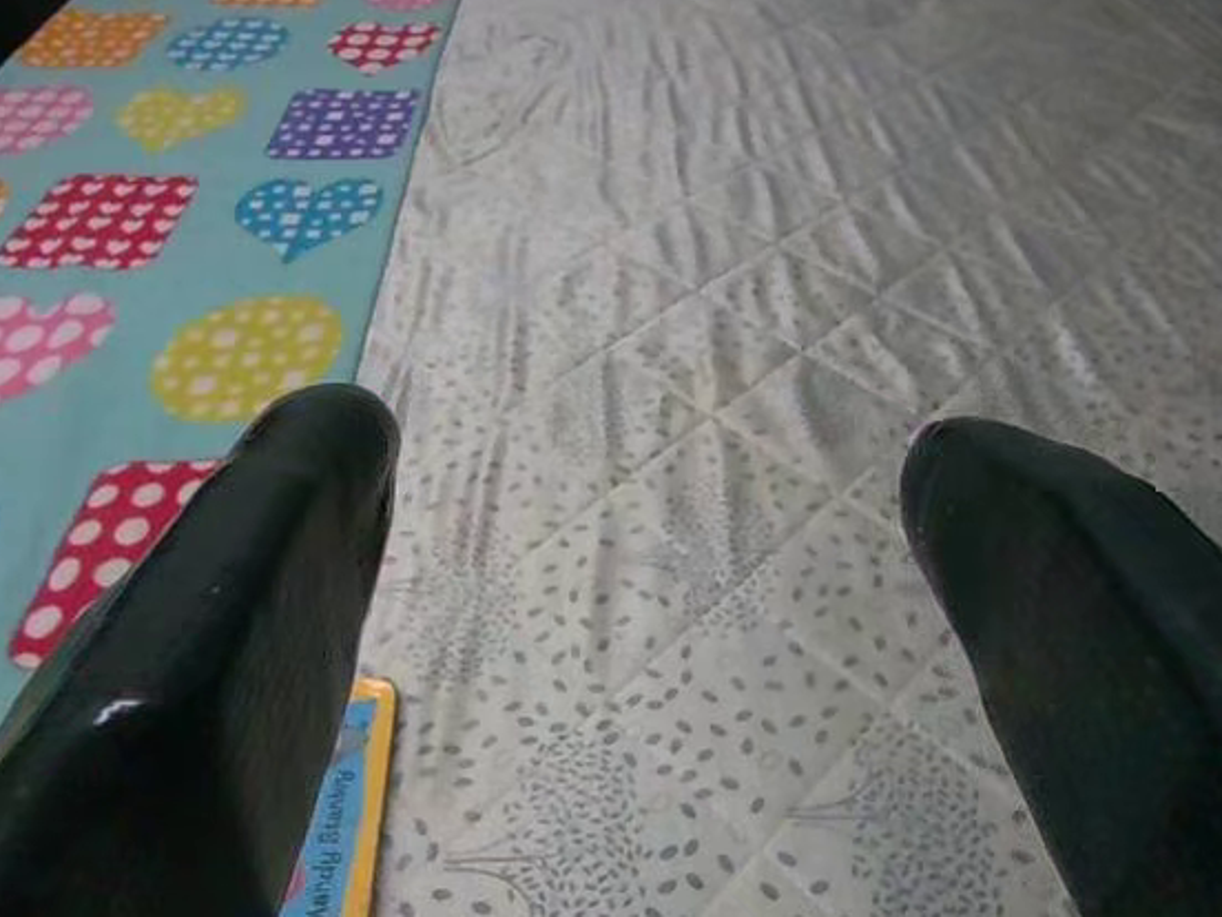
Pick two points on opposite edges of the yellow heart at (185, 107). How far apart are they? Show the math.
Actual size ≈ 11.8 cm
Endpoints: (124, 131), (233, 89)
Apparent size = √((233 - 124)² + (131 - 89)²) = 117 px
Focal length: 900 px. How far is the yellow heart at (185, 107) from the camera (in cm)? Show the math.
Depth = focal length · actual size / apparent size = 900 · 11.8 / 117 = 90.8 cm
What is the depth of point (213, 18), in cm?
107.1
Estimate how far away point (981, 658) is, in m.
0.087
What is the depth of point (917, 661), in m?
0.470
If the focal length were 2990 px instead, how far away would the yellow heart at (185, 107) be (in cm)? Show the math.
Depth = focal length · actual size / apparent size = 2990 · 11.8 / 117 = 301.6 cm
